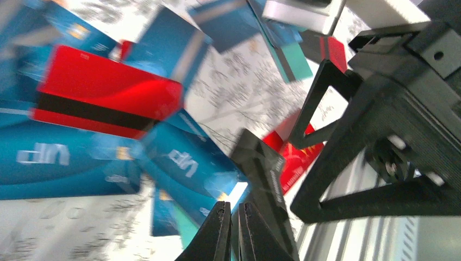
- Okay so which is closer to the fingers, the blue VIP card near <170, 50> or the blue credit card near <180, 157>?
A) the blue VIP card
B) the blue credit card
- B
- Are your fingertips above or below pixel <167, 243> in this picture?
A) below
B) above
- B
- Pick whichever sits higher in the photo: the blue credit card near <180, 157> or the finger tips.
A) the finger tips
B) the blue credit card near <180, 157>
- B
